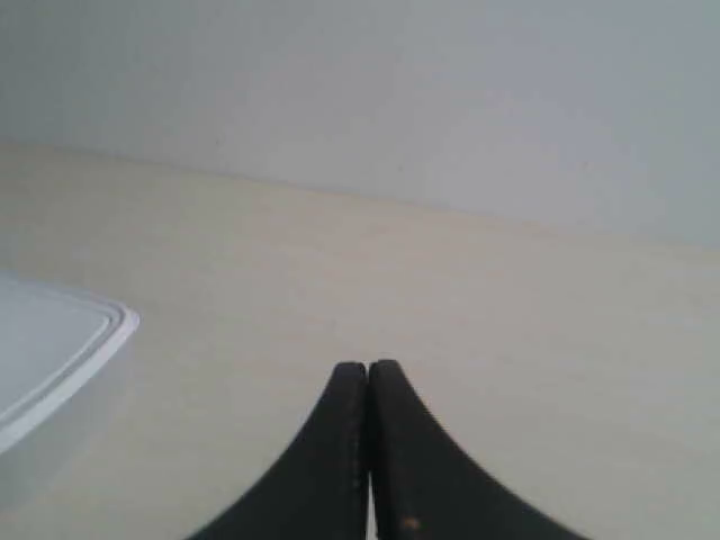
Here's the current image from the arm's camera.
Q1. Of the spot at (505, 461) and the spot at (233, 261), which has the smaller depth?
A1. The spot at (505, 461).

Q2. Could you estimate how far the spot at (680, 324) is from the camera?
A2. About 516 mm.

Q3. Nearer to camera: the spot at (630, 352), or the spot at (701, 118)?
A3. The spot at (630, 352).

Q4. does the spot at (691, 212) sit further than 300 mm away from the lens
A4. Yes.

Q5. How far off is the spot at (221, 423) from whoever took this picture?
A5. About 379 mm.

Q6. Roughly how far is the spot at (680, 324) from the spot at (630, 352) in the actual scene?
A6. About 80 mm.

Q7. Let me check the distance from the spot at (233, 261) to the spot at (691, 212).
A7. About 519 mm.

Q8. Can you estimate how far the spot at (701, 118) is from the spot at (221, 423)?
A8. About 568 mm.

